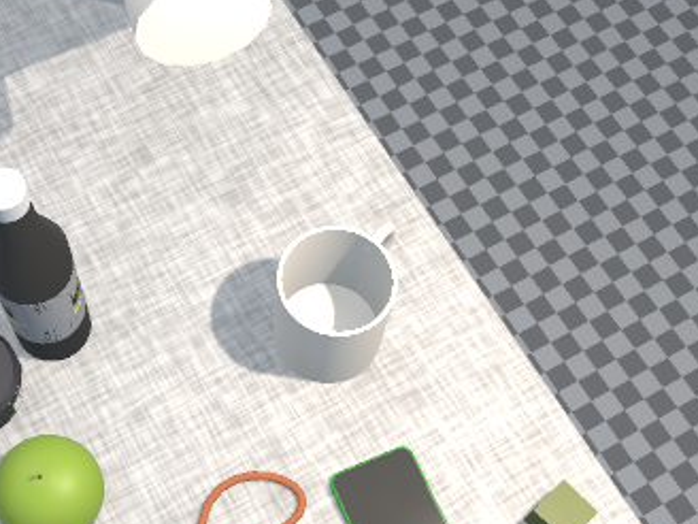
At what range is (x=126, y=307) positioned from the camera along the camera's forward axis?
3.110 ft

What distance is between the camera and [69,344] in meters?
0.904

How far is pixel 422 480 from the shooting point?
35.51 inches

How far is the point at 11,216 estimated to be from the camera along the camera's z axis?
0.731 m

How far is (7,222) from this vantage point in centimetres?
73.8

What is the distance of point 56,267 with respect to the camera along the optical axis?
31.50 inches

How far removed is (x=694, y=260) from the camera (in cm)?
190.6
